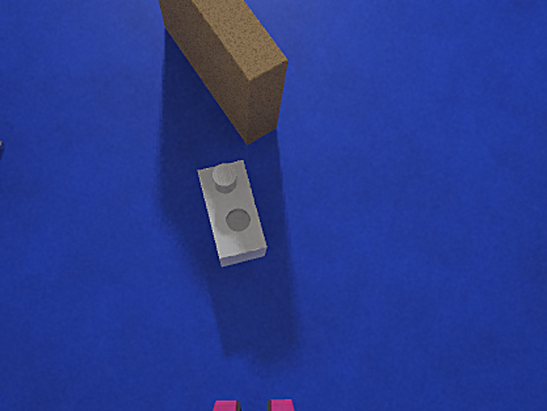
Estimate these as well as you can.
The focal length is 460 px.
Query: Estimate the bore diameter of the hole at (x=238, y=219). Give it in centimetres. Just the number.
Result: 2
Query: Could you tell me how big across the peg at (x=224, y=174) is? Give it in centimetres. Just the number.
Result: 2
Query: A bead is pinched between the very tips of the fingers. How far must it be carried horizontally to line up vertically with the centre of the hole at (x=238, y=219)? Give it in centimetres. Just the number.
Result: 12
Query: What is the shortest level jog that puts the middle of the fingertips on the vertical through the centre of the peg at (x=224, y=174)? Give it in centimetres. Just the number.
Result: 15
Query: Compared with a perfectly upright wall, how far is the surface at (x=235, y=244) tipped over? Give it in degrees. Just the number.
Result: 90
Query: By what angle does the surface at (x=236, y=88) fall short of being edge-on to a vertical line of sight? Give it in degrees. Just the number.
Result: 0
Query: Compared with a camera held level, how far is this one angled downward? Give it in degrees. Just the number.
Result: 73
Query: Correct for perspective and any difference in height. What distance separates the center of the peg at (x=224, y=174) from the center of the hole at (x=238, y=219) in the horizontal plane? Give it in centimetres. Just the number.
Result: 3
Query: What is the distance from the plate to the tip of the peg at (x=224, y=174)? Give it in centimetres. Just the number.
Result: 2
